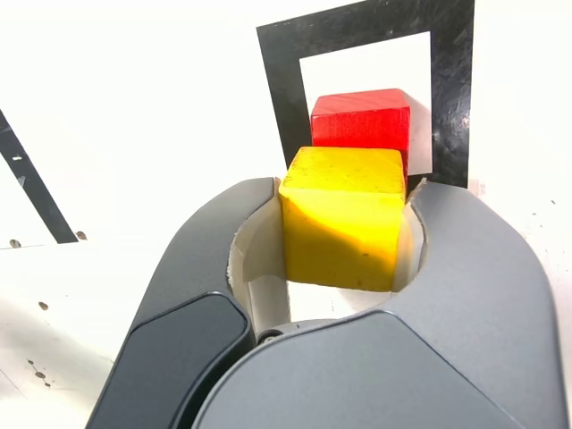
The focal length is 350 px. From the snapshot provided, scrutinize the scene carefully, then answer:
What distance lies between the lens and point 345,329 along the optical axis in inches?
2.40

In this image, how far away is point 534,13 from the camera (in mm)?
147

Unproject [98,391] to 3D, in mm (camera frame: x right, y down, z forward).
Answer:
(-194, 186, 363)

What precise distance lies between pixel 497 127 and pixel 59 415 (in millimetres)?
518

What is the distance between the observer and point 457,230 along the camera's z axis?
0.266 feet

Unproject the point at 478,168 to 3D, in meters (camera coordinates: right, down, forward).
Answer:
(0.103, -0.024, 0.182)

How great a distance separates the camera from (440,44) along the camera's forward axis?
158mm

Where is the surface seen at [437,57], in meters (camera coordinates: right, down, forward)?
(0.072, -0.073, 0.161)

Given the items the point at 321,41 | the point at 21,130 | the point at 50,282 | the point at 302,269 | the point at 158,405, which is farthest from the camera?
the point at 50,282

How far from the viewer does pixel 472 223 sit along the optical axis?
0.271 feet

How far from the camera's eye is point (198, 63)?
0.18 meters

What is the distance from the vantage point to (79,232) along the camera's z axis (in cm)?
25.5

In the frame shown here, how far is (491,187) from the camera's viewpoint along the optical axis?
18.6cm

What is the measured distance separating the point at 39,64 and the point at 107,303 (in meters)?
0.18

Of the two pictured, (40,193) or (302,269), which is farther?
(40,193)

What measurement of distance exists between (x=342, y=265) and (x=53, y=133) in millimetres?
204

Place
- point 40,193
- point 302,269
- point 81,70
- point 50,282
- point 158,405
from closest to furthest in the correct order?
1. point 158,405
2. point 302,269
3. point 81,70
4. point 40,193
5. point 50,282

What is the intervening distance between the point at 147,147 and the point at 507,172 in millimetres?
202

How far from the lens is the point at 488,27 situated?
0.15 metres

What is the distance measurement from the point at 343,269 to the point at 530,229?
14.3cm

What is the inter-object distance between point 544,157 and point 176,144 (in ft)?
0.65

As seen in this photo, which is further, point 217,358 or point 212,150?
point 212,150
